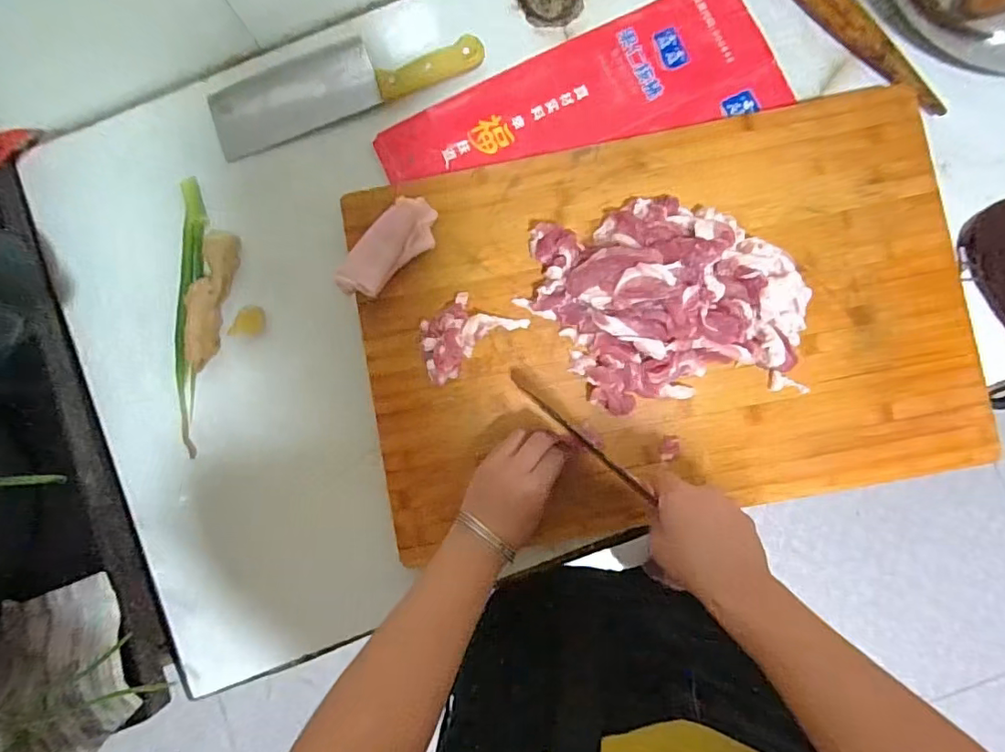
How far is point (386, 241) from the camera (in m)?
0.509
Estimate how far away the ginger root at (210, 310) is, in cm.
55.2
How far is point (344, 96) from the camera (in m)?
0.546
